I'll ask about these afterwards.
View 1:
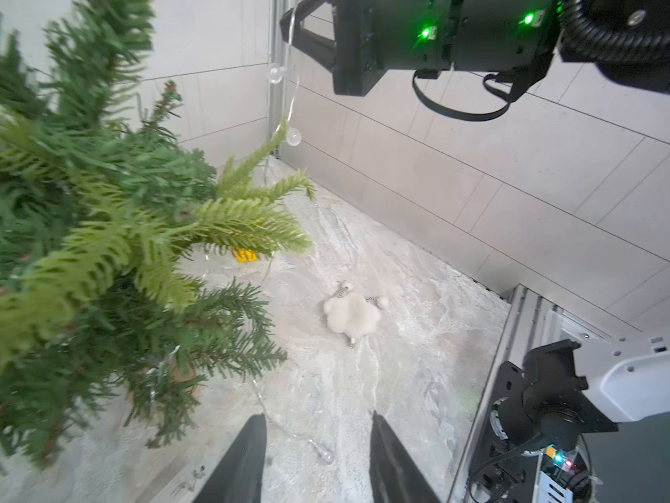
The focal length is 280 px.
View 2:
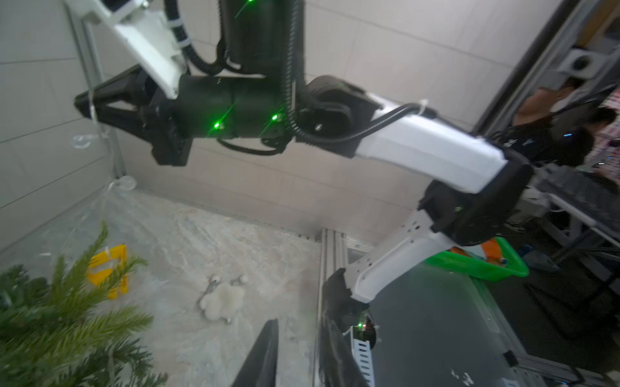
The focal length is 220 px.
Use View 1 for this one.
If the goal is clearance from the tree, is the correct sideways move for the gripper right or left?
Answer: right
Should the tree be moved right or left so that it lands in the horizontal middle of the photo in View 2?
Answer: right
